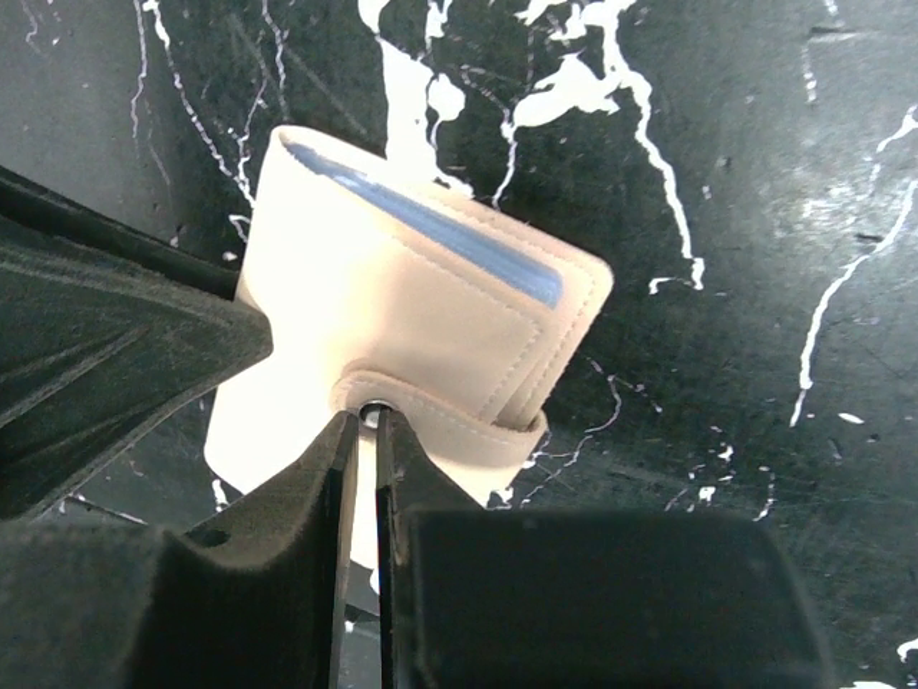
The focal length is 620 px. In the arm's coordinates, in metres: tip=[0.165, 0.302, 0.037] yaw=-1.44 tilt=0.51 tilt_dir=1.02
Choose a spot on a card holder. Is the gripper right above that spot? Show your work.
Card holder: pixel (428, 302)
Spot straight below the gripper: (366, 421)
Offset right in the image ≈ 0.012 m
Offset up in the image ≈ 0.031 m
Image right, in the arm's axes = (cos(yaw), sin(yaw)) = (cos(-1.44), sin(-1.44)) = (0.130, -0.991)
Image up, in the arm's axes = (-sin(yaw), cos(yaw)) = (0.991, 0.130)
Move = offset right * image right + offset up * image up = 0.012 * (0.130, -0.991) + 0.031 * (0.991, 0.130) = (0.032, -0.008) m
Target = tip + move = (0.165, 0.302) + (0.032, -0.008) = (0.197, 0.294) m
Distance to move = sqrt(0.032^2 + (-0.008)^2) = 0.033 m
Lined up (within 0.02 m)? 0.033 >= 0.02, so no
